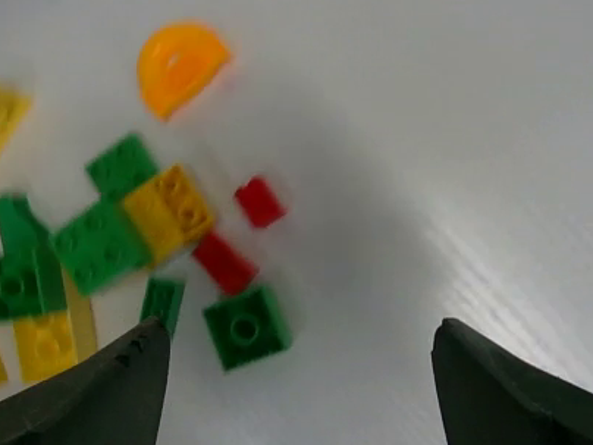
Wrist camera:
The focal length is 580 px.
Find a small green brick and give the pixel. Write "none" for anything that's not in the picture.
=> (245, 325)
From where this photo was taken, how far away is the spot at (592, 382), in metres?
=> About 0.258 meters.
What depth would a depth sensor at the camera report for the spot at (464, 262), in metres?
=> It's about 0.268 meters away.
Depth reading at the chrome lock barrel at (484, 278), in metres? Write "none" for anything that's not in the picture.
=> none
